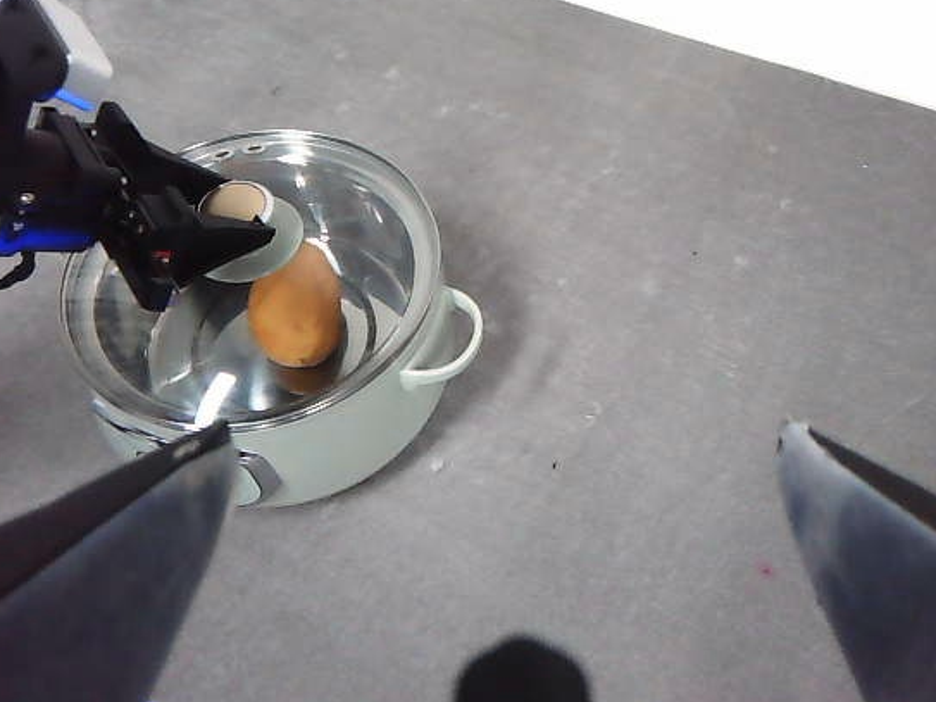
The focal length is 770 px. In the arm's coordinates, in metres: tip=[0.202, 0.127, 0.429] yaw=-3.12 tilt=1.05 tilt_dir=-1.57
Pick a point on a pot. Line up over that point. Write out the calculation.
Pot: at (333, 447)
Spot straight below the gripper: below the image
Offset right in the image ≈ -0.092 m
Offset up in the image ≈ 0.162 m
Image right, in the arm's axes = (cos(yaw), sin(yaw)) = (cos(-3.12), sin(-3.12)) = (-1.000, -0.022)
Image up, in the arm's axes = (-sin(yaw), cos(yaw)) = (0.022, -1.000)
Move = offset right × image right + offset up × image up = -0.092 × (-1.000, -0.022) + 0.162 × (0.022, -1.000) = (0.096, -0.160) m
Target = tip + move = (0.202, 0.127) + (0.096, -0.160) = (0.298, -0.033) m
Distance to move = √(0.096² + (-0.160)²) = 0.187 m
Lined up before moving (within 0.02 m)? 0.187 ≥ 0.02, so no
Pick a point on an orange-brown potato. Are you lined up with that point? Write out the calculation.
Orange-brown potato: at (297, 309)
Spot straight below the gripper: below the image
Offset right in the image ≈ -0.128 m
Offset up in the image ≈ 0.255 m
Image right, in the arm's axes = (cos(yaw), sin(yaw)) = (cos(-3.12), sin(-3.12)) = (-1.000, -0.022)
Image up, in the arm's axes = (-sin(yaw), cos(yaw)) = (0.022, -1.000)
Move = offset right × image right + offset up × image up = -0.128 × (-1.000, -0.022) + 0.255 × (0.022, -1.000) = (0.134, -0.252) m
Target = tip + move = (0.202, 0.127) + (0.134, -0.252) = (0.336, -0.125) m
Distance to move = √(0.134² + (-0.252)²) = 0.285 m
Lined up (within 0.02 m)? 0.285 ≥ 0.02, so no
